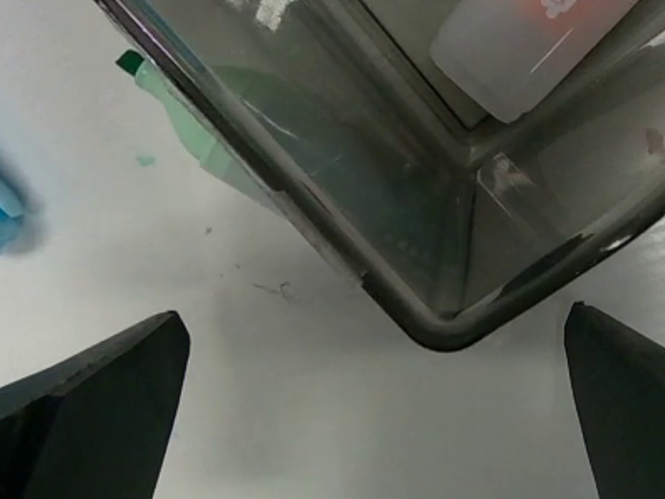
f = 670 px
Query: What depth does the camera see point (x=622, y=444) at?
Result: Roughly 11.0 cm.
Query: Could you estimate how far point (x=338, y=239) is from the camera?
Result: Roughly 8.6 cm.
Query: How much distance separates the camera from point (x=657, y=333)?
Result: Roughly 15.1 cm.
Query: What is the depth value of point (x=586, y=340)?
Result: Roughly 13.2 cm.
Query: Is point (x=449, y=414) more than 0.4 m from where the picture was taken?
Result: No.
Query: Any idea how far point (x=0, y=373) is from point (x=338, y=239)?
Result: Roughly 15.4 cm.
